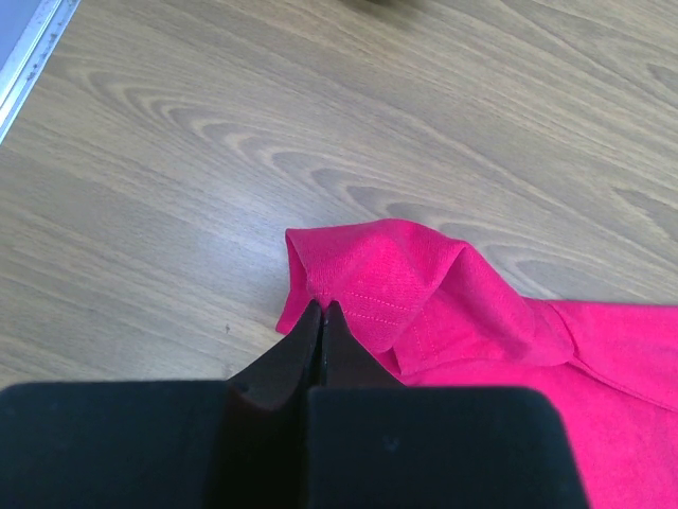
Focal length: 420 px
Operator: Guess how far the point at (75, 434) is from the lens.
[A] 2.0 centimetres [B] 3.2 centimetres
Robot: B
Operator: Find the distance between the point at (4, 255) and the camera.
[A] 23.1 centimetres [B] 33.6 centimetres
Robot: A
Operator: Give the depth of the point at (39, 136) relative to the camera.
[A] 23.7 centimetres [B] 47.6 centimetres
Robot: A
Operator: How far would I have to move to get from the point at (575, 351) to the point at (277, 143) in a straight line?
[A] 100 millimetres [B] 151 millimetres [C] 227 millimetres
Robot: C
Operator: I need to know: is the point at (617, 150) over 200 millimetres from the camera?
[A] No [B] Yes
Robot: B
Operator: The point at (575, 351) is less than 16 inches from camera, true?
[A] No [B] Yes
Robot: B
